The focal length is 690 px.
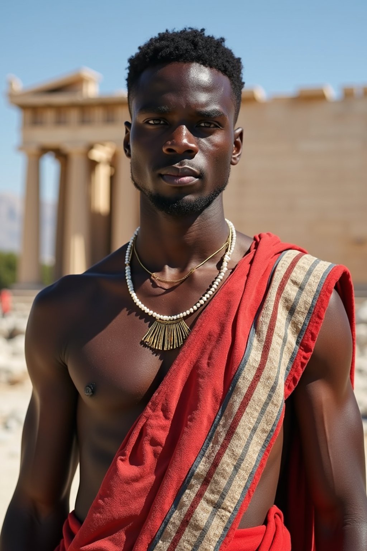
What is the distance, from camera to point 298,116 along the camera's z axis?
2536 centimetres

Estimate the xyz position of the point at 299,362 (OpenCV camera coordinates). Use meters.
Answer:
(0.35, 0.26, 2.08)

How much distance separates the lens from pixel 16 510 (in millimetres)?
2443

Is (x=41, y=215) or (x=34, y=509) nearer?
(x=34, y=509)

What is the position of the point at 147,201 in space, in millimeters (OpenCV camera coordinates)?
(-129, -262, 2457)

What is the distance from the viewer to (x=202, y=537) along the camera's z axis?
1998mm

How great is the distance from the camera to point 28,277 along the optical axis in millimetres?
28297

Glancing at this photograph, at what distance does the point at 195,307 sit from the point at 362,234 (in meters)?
23.5

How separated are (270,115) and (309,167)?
2413mm

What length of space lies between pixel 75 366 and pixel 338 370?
2.82ft

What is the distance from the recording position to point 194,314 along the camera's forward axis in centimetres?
231

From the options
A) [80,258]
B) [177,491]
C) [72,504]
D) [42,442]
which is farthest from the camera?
[80,258]

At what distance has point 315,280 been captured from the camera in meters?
2.17

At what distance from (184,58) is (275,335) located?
97 cm

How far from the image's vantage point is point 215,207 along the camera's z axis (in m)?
2.41

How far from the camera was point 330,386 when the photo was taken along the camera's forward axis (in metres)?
2.10

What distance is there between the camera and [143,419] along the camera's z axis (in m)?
2.10

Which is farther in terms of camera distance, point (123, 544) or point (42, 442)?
point (42, 442)

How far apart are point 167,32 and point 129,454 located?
1478 mm

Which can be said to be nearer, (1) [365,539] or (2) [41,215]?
(1) [365,539]

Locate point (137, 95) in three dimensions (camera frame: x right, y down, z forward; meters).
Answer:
(-0.16, -0.61, 2.36)

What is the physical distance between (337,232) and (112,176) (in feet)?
42.3

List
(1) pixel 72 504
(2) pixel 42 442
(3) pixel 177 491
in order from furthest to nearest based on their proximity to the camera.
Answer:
(1) pixel 72 504 → (2) pixel 42 442 → (3) pixel 177 491
